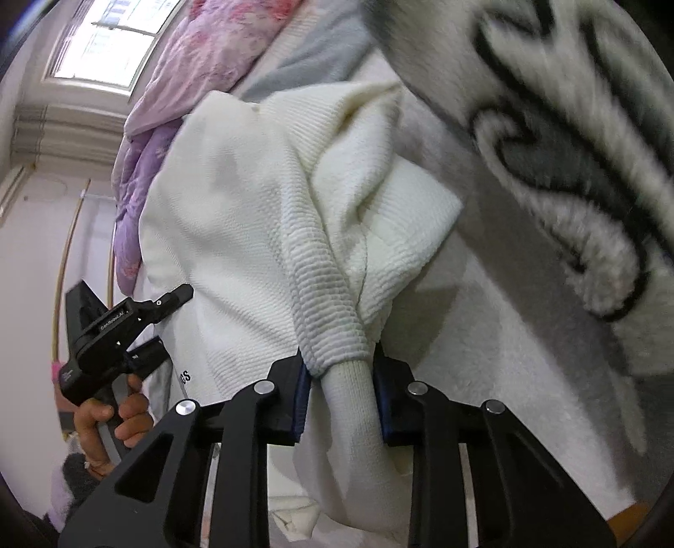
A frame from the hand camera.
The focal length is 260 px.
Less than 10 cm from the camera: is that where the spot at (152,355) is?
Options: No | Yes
No
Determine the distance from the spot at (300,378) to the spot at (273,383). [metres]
0.010 m
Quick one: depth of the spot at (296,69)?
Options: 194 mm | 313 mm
194 mm
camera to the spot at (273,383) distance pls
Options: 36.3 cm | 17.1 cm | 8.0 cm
8.0 cm
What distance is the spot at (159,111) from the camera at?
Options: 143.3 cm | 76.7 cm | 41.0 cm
41.0 cm
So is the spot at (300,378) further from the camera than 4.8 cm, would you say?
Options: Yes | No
Yes
